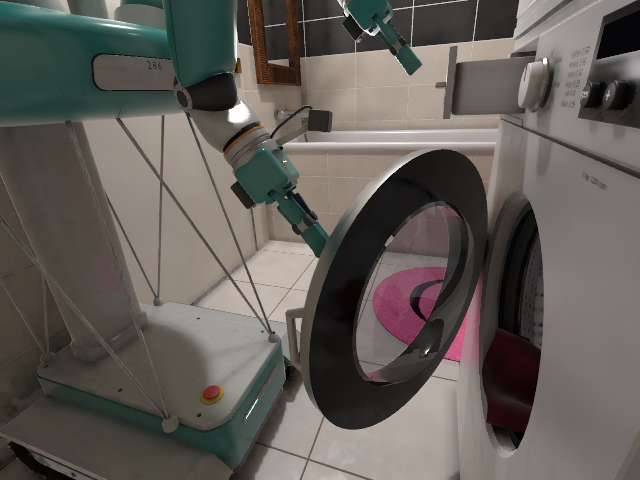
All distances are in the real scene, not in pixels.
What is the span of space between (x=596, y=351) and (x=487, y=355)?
40.4 cm

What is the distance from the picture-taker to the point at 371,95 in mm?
2081

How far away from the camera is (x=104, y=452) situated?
0.63 m

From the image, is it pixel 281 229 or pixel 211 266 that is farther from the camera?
pixel 281 229

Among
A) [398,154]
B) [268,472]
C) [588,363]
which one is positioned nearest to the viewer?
[588,363]

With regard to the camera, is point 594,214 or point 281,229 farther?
point 281,229

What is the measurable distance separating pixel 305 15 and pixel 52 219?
6.520ft

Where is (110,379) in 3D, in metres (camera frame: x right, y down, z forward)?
(-0.466, 0.310, 0.721)

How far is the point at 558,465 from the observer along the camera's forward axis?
24.8cm

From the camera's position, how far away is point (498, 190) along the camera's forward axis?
1.897ft

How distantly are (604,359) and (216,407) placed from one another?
0.64 meters

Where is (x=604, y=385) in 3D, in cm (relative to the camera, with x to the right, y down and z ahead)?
(17.4, 8.9, 19.8)

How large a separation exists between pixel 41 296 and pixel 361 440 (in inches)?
34.75

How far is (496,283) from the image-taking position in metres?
0.63

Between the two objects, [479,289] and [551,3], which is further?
[479,289]

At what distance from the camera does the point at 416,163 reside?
0.42m

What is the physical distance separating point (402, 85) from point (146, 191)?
5.340 ft

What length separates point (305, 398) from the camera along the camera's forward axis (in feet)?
2.99

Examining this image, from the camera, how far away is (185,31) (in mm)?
314

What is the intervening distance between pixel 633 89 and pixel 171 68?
20.07 inches

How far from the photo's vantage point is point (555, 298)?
0.28m

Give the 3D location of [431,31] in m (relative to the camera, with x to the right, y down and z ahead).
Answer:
(0.636, -1.189, 1.848)

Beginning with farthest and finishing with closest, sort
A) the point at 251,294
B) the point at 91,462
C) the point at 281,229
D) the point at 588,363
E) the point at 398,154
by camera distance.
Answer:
1. the point at 281,229
2. the point at 398,154
3. the point at 251,294
4. the point at 91,462
5. the point at 588,363
